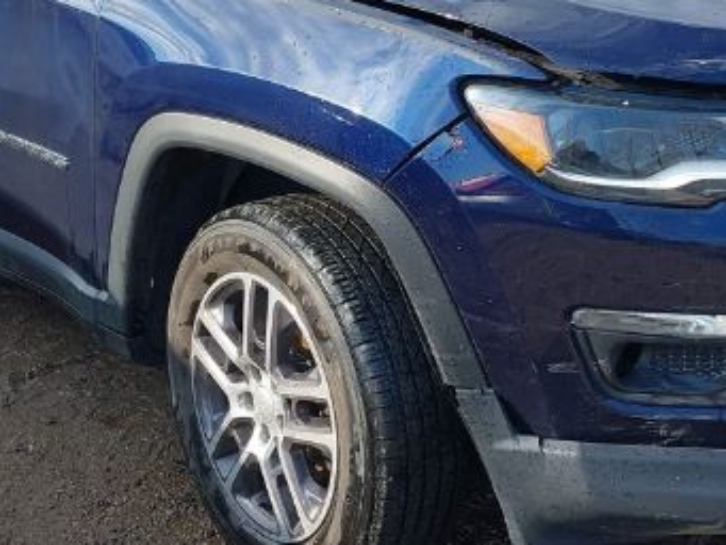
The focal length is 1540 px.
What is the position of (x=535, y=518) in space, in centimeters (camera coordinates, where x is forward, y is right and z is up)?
(265, 29, -42)

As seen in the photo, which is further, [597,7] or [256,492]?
[256,492]

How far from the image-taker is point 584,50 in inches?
99.5

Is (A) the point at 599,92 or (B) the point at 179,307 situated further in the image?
(B) the point at 179,307

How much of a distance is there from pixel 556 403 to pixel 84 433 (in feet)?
5.62

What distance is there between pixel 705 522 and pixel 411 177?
752 mm

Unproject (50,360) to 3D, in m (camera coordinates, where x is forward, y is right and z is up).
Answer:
(4.38, -0.88, -0.25)

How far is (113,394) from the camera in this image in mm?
4163

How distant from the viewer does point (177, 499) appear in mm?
3603

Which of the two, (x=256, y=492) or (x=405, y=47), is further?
(x=256, y=492)

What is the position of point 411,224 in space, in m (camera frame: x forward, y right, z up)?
(2.64, 0.08, 0.08)

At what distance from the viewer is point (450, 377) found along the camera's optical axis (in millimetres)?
2684

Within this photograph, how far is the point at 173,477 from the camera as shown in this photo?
3.70 meters

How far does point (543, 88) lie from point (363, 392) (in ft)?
2.10

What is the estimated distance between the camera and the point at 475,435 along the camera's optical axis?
2685 mm

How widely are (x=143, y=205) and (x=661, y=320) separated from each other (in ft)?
3.93

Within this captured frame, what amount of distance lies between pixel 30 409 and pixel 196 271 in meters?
1.16

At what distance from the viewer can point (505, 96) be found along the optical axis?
100 inches

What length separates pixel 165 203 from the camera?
3245 millimetres

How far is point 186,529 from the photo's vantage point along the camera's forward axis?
11.4 ft

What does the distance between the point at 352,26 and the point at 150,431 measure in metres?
1.55
